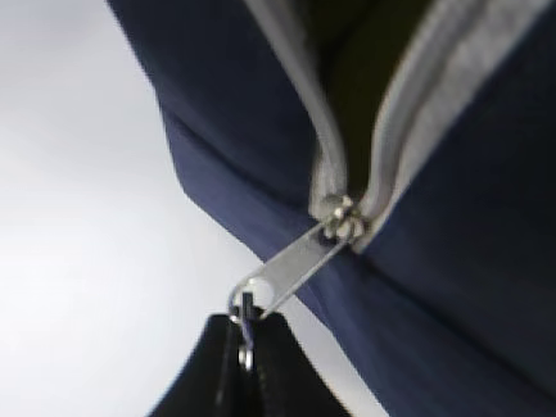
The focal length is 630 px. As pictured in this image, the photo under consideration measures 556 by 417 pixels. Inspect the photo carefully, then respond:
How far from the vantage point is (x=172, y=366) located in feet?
0.696

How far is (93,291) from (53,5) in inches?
4.95

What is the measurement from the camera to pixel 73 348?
214 millimetres

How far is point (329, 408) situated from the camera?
3.30 inches

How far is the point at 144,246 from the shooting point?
227mm

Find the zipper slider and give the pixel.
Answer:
[339,217]

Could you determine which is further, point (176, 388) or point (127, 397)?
point (127, 397)

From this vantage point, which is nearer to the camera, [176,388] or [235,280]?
[176,388]

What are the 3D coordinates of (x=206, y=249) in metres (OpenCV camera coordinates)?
(-0.026, 0.015, 0.227)

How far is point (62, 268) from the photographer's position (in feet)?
0.733

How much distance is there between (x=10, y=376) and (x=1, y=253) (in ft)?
0.146

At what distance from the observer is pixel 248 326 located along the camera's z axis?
0.353ft

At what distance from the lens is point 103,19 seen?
0.262 meters

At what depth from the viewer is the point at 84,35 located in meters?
0.259

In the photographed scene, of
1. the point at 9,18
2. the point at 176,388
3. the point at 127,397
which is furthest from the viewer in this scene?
the point at 9,18

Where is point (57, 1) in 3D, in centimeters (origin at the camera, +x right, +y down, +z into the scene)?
(-9.3, -8.7, 26.4)

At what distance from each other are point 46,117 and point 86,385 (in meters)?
0.105

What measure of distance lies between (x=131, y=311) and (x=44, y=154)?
0.071 m
